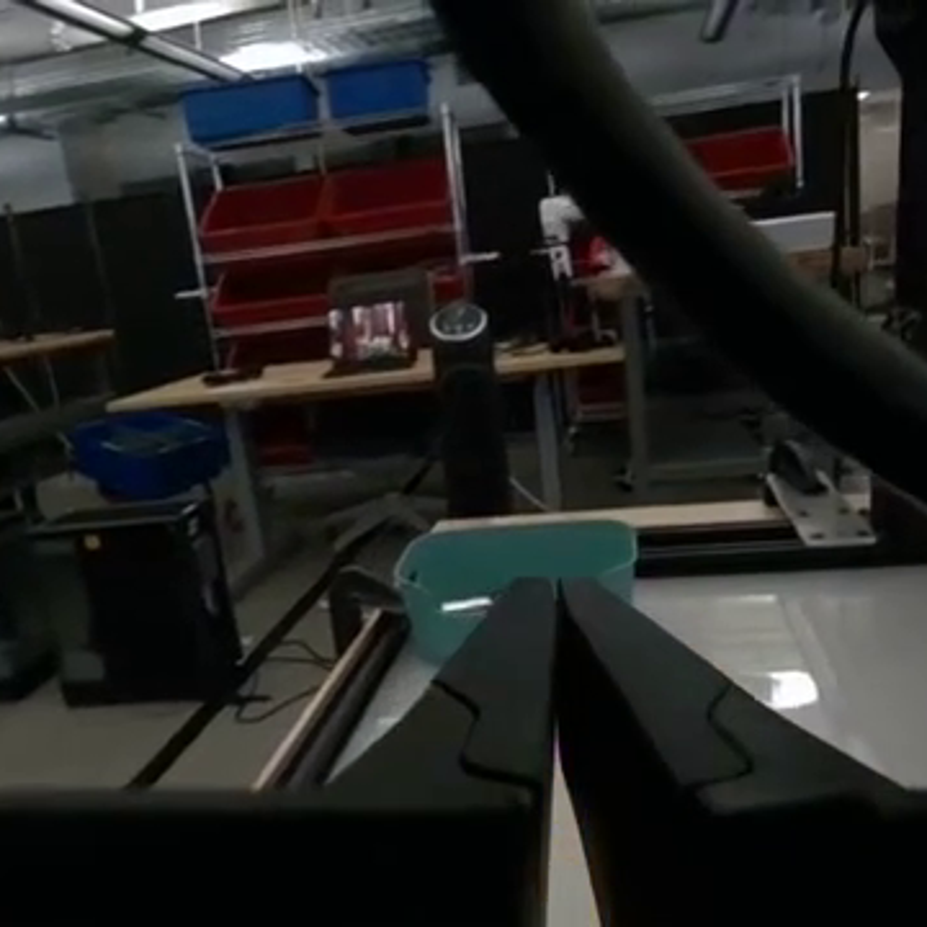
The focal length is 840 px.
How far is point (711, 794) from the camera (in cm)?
5.6
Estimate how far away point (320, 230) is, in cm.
355.5
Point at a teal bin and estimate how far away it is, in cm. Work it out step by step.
Location: (462, 565)
Opposite edges: (407, 608), (634, 533)
Span in pixels = sqrt((634 - 407)^2 + (608 - 533)^2) = 239 px
Real span: about 16.5 cm
Distance from the camera = focal length * real span / span in pixels = 840 * 16.5 / 239 = 58.0 cm
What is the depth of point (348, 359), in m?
3.067
